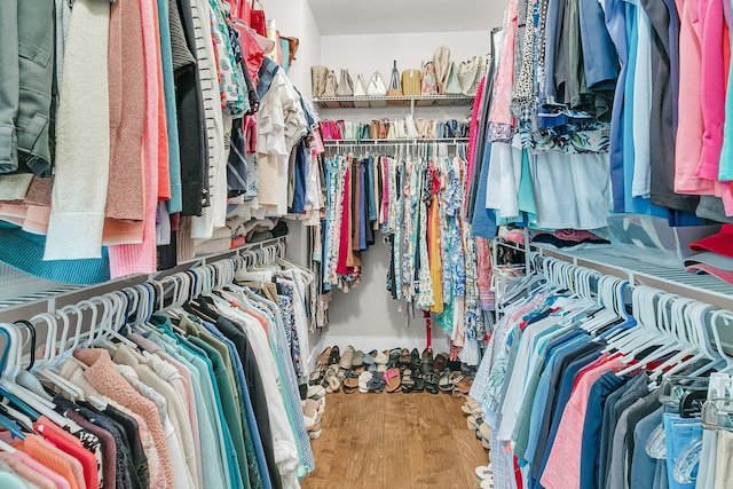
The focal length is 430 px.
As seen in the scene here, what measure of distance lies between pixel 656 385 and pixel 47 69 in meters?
1.19

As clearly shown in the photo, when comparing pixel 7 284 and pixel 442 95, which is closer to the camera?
pixel 7 284

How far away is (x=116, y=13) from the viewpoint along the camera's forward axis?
0.72m

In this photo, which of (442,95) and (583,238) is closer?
(583,238)

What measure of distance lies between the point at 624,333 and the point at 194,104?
46.1 inches

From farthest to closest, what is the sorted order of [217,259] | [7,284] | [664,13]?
[217,259]
[7,284]
[664,13]

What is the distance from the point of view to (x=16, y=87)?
0.58 m

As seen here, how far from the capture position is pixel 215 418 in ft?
3.54

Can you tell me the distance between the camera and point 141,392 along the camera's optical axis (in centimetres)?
90

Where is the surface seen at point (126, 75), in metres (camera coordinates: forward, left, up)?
(0.75, 0.42, 0.29)

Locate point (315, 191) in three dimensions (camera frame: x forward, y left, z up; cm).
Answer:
(254, 30, 31)

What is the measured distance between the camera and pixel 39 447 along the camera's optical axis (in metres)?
0.67

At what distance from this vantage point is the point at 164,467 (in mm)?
854

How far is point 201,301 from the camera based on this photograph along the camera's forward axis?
1.45 m

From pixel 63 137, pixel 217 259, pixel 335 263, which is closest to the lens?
pixel 63 137

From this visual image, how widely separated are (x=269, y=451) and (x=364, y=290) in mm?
2370

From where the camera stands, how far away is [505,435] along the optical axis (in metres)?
1.31

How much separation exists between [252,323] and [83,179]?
2.82ft

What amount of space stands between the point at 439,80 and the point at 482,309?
171 centimetres

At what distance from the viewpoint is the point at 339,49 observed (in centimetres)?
360

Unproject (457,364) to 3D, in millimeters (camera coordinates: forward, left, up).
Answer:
(3285, -695, -918)

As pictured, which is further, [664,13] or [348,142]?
[348,142]

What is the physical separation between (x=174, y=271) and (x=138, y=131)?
100 cm
